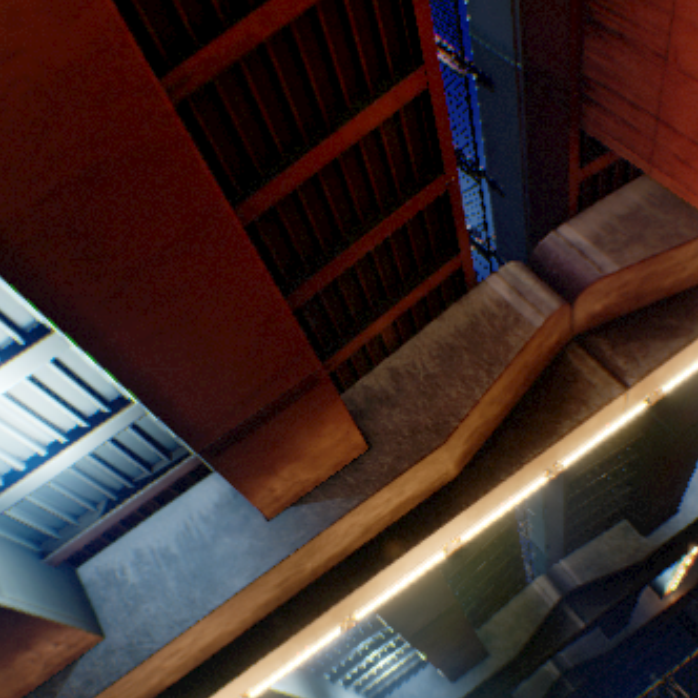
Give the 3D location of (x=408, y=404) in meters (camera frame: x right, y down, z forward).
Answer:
(1.06, 1.05, 11.68)

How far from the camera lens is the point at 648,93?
9315mm

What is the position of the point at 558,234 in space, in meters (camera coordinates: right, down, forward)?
(3.94, -2.03, 12.86)

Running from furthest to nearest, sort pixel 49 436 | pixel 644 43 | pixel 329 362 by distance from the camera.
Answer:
1. pixel 329 362
2. pixel 49 436
3. pixel 644 43

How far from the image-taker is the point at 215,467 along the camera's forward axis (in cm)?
964

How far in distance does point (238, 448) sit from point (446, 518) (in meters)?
4.29

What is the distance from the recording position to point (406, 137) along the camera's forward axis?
10.2 meters

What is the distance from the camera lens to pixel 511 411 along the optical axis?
41.5 feet

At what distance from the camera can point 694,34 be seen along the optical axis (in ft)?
26.8

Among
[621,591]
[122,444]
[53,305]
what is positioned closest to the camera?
[53,305]

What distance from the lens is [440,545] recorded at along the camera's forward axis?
1231 cm

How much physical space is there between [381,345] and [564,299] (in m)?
3.49

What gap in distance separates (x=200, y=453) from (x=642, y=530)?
26279mm

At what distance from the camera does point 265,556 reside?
1079 cm

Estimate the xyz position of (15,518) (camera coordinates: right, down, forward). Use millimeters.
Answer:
(-5057, 2652, 10298)

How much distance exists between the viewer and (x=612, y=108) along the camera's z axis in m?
10.1

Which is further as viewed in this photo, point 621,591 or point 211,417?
point 621,591

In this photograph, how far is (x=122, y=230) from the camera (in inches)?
264

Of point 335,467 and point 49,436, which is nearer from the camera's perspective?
point 49,436

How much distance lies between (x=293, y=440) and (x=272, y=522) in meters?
1.82

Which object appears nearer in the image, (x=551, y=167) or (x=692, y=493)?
(x=551, y=167)

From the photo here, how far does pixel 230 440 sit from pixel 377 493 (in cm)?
282

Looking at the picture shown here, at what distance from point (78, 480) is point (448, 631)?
639 inches
